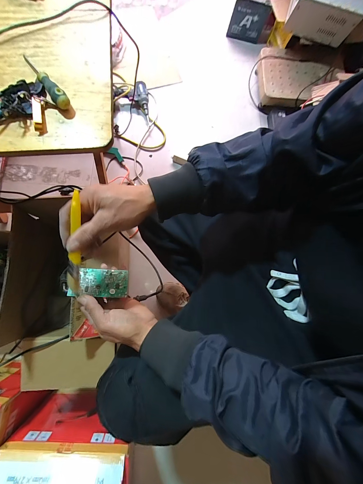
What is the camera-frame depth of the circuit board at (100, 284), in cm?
37.6
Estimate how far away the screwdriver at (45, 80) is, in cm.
36.3
